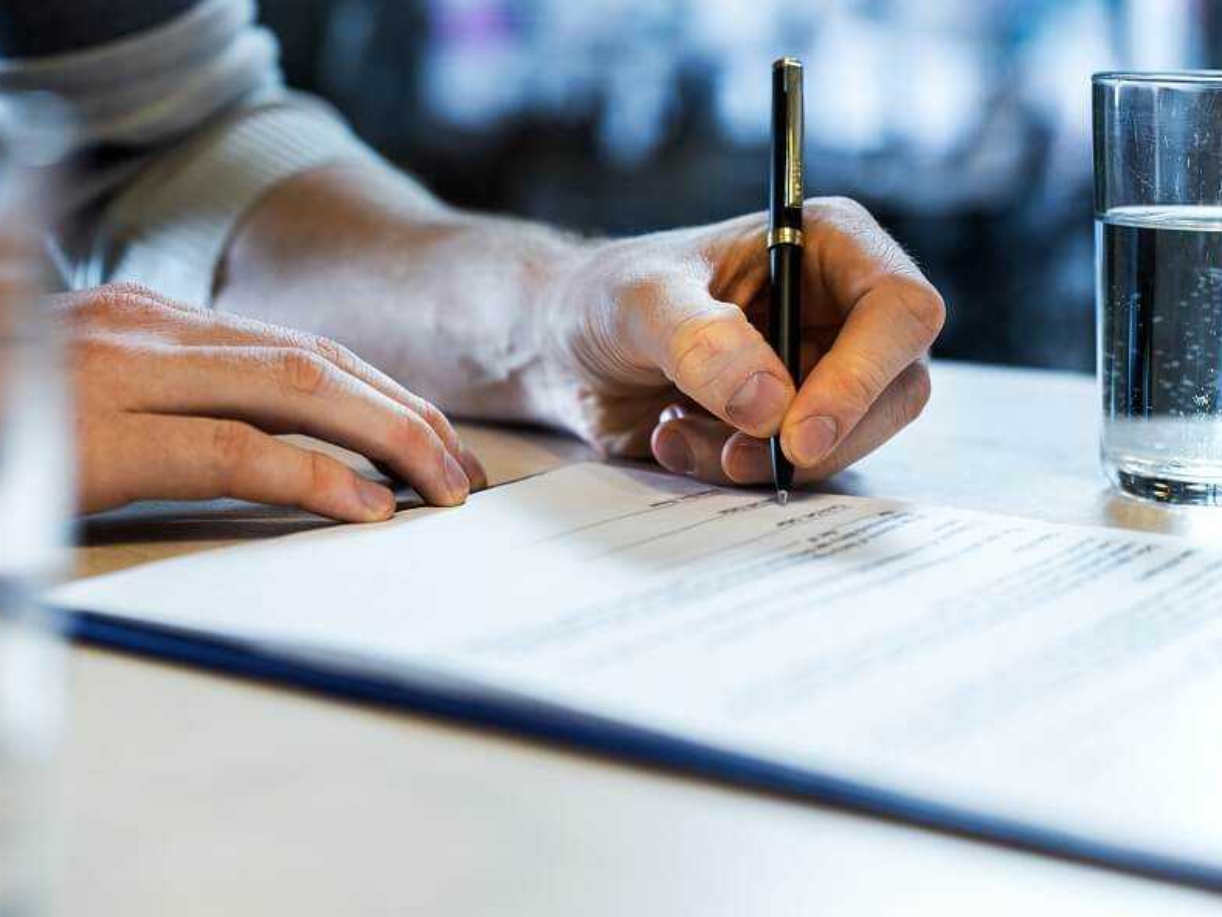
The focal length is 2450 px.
The glass of water at (x=1221, y=273) and the gold pen clip at (x=793, y=131): distance, in centimeters? Just the number.

12.4

what's the real distance the point at (x=648, y=851) to the black pen at (x=787, y=241)
Give it in centimeters. Just the number.

26.3

depth from camera for the black pen at (x=787, y=241)
Give it in centimeters. Just the number.

69.0

delta depth the point at (x=95, y=95) vs the gold pen clip at (x=793, y=131), in centimeters? Just the number.

25.7

Between the point at (x=152, y=227) and the glass of water at (x=1221, y=273), what's closest to the camera?

glass of water at (x=1221, y=273)

